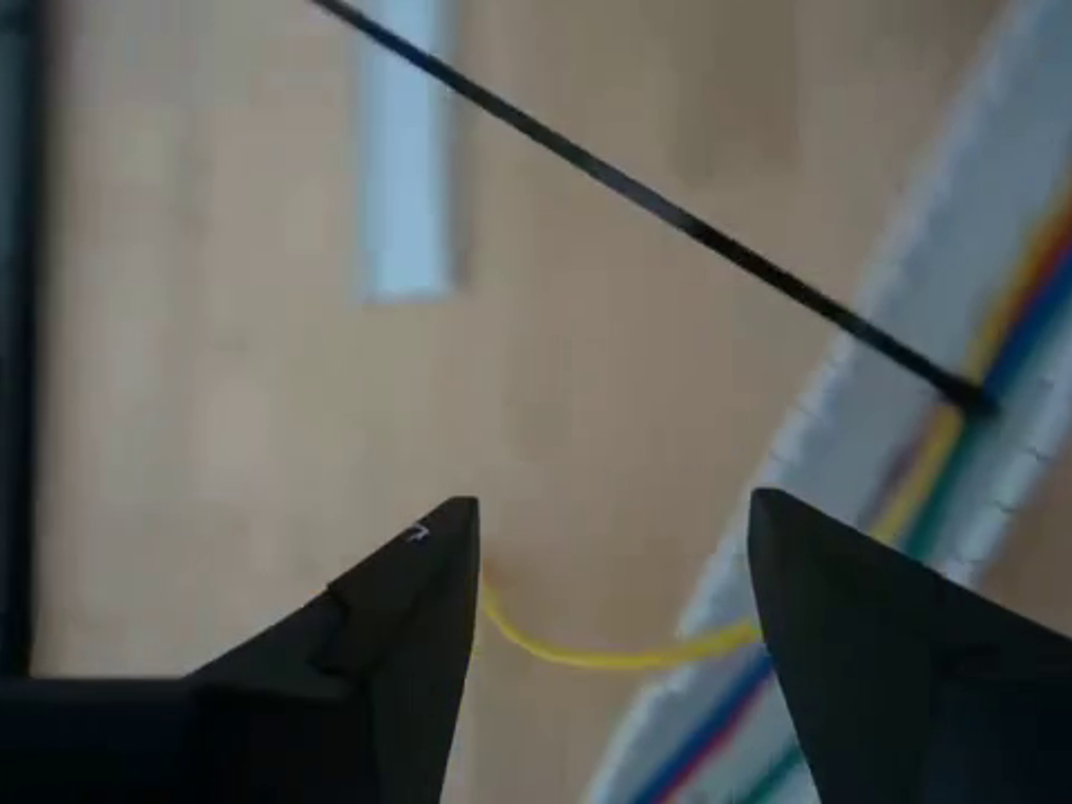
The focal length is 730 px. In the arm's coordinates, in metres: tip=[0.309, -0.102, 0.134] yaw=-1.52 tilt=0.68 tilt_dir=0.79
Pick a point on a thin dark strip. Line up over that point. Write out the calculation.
Thin dark strip: at (965, 394)
Spot straight below the gripper: (783, 518)
Offset right in the image ≈ 0.054 m
Offset up in the image ≈ 0.036 m
Image right, in the arm's axes = (cos(yaw), sin(yaw)) = (cos(-1.52), sin(-1.52)) = (0.051, -0.999)
Image up, in the arm's axes = (-sin(yaw), cos(yaw)) = (0.999, 0.051)
Move = offset right · image right + offset up · image up = 0.054 · (0.051, -0.999) + 0.036 · (0.999, 0.051) = (0.039, -0.052) m
Goal = tip + move = (0.309, -0.102) + (0.039, -0.052) = (0.348, -0.154) m
Distance to move = √(0.039² + (-0.052)²) = 0.065 m
Lined up before moving (within 0.02 m)? 0.065 ≥ 0.02, so no
